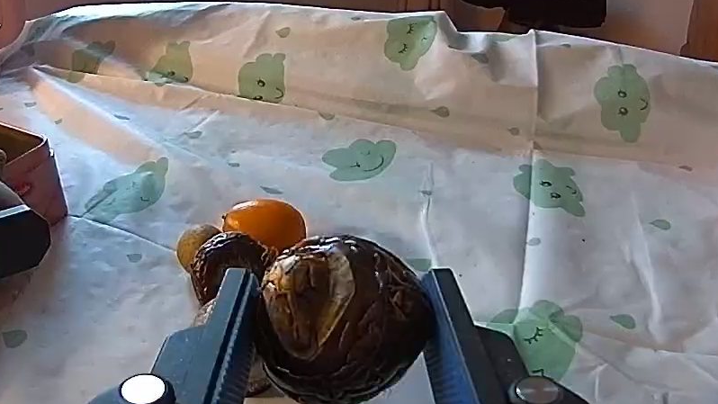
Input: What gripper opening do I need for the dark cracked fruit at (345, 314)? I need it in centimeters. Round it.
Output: 3
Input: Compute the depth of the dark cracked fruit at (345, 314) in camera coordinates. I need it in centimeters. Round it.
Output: 10
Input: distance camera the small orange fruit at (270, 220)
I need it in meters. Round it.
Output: 0.25
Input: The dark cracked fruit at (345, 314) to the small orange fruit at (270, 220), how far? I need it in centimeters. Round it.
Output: 16
